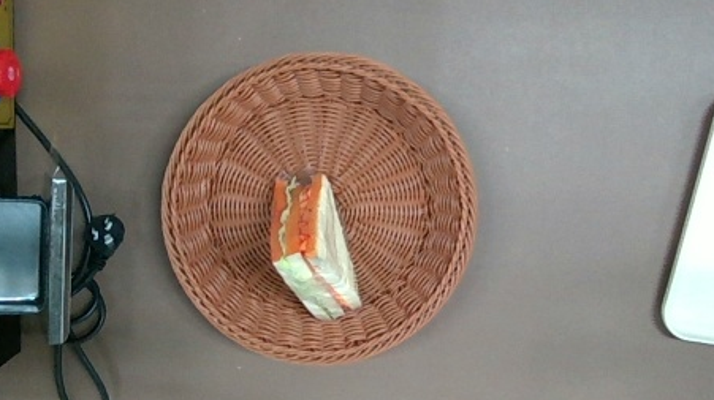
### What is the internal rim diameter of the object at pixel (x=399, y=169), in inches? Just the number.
10.8

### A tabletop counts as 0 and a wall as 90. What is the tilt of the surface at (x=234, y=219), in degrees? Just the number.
1

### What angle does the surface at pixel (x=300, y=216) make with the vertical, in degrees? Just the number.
25

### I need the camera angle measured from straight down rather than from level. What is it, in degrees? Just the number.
8

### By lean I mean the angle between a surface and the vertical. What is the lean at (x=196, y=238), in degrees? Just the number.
35

